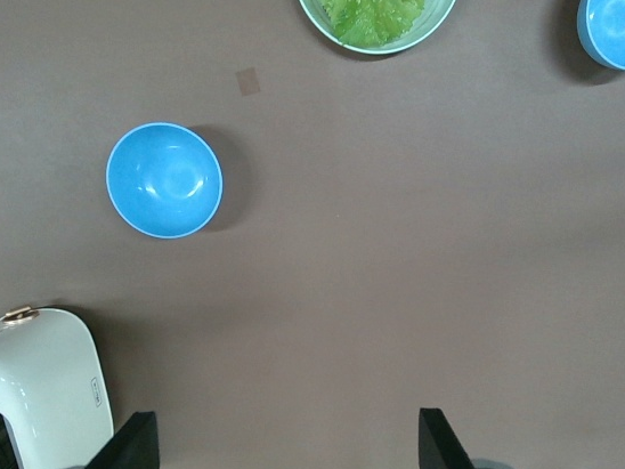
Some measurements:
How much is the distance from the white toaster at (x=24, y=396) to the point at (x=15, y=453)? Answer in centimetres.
6.5 cm or so.
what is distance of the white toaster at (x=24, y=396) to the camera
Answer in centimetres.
That's 47.0 cm.
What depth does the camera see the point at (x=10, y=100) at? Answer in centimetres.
Close to 55.5 cm.
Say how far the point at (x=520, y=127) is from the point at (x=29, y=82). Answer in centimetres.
That's roughly 61.8 cm.
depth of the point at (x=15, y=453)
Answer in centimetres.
Depth: 47.2 cm.
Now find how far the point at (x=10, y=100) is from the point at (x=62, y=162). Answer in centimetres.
Just about 9.2 cm.
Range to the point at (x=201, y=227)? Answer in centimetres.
The point at (x=201, y=227) sits about 53.8 cm away.
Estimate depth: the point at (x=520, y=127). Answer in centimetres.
The camera is 56.7 cm from the point at (x=520, y=127).
